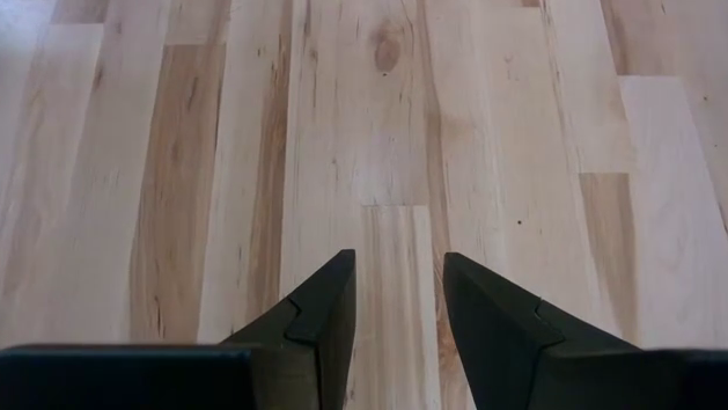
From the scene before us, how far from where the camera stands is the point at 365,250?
0.718 feet

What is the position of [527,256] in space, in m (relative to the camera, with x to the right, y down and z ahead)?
(0.095, 0.030, 0.218)

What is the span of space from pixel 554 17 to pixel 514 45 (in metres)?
0.039

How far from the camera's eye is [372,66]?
25.2cm

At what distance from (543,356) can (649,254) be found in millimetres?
214

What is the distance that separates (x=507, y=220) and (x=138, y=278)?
0.219 meters

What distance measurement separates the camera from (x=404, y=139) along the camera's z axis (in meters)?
0.238

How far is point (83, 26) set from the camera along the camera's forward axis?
261 mm

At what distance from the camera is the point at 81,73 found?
251 mm

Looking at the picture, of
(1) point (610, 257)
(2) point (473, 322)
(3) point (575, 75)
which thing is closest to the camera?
(2) point (473, 322)

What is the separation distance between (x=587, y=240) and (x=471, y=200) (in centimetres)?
7.1

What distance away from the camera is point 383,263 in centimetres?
21.7

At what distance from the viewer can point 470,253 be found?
0.218m

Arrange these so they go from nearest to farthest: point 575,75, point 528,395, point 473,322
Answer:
point 528,395
point 473,322
point 575,75

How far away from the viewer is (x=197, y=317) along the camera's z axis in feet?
0.684

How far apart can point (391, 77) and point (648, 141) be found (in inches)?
6.70

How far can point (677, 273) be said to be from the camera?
215mm

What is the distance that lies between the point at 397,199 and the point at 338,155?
0.046 m

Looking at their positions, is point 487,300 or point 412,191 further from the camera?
point 412,191

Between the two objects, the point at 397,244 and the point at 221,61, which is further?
the point at 221,61

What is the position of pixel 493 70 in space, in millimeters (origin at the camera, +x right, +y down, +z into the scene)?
(87, -91, 251)

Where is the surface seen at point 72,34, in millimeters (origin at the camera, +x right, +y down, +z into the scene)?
(-203, -119, 259)

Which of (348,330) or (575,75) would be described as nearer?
(348,330)
